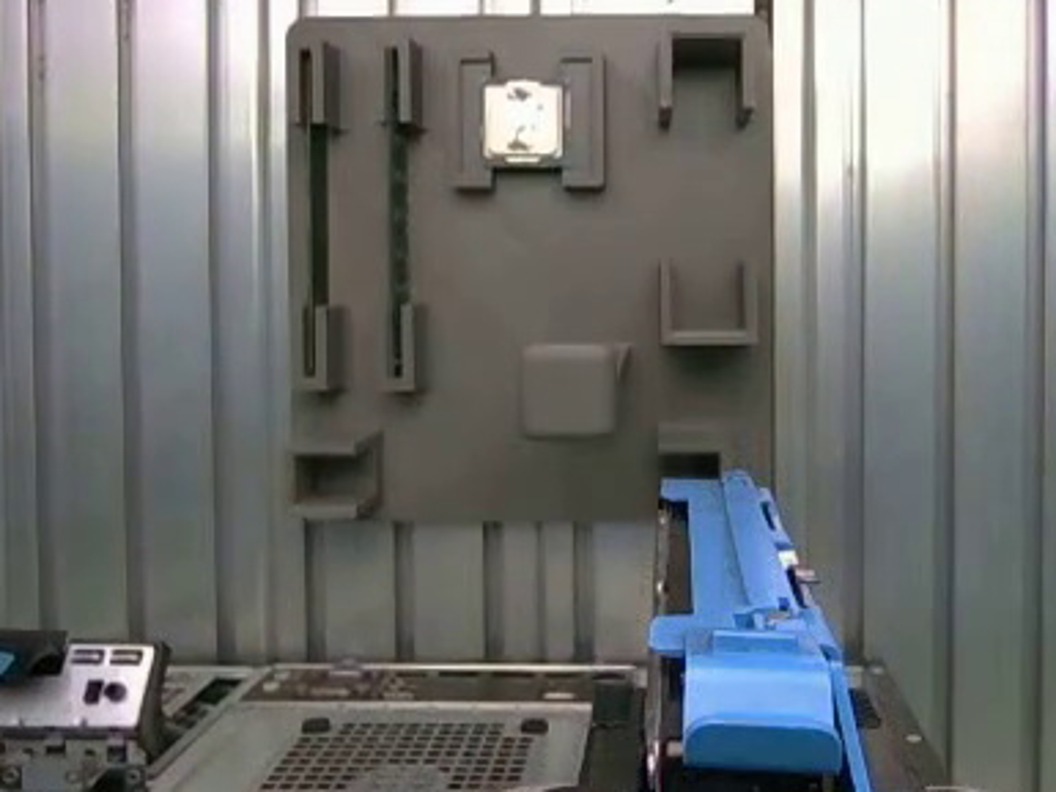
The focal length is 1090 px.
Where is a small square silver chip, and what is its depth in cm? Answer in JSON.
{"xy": [517, 121], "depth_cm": 45.3}
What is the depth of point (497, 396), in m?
0.468
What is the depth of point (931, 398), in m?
0.479
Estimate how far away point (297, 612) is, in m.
0.479
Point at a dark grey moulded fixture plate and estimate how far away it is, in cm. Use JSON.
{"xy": [459, 302], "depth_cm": 46.6}
